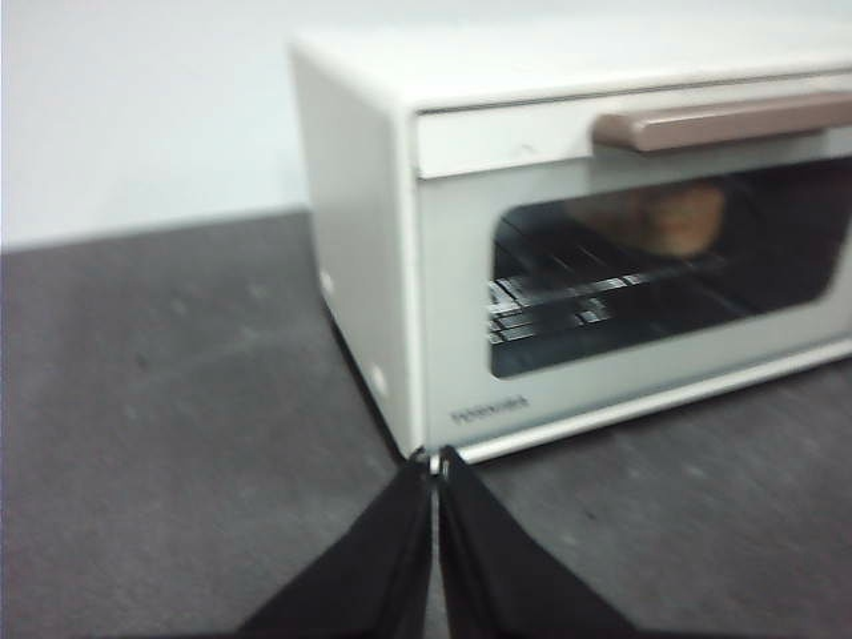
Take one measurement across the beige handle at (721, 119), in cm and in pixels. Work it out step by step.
True span ≈ 1.6 cm
Endpoints: (720, 102), (724, 142)
Span in pixels = √((724 − 720)² + (142 − 102)²) = 40 px
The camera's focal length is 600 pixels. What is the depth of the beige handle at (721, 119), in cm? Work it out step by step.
Depth = focal length × true span / span in pixels = 600 × 1.6 / 40 = 24.0 cm
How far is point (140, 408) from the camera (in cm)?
39.1
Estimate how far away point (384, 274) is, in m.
0.268
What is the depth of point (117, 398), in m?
0.400
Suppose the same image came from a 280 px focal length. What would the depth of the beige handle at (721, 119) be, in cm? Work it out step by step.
Depth = focal length × true span / span in pixels = 280 × 1.6 / 40 = 11.2 cm
